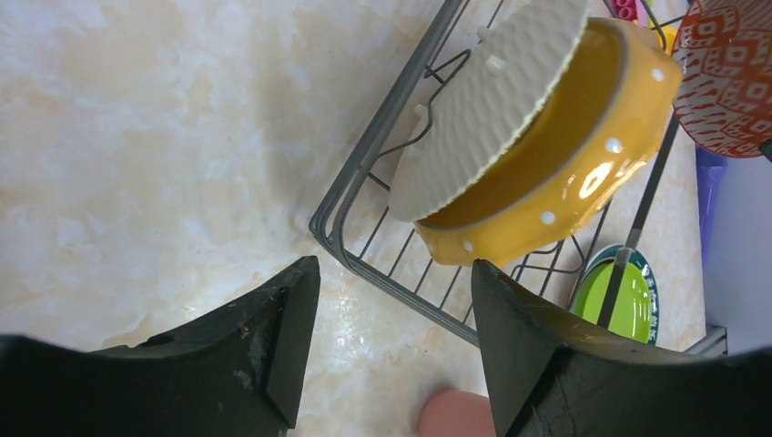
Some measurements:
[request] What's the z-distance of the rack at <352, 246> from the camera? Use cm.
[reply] 32.3
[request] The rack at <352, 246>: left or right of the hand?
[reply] left
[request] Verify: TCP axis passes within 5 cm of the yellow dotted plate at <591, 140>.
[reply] No.
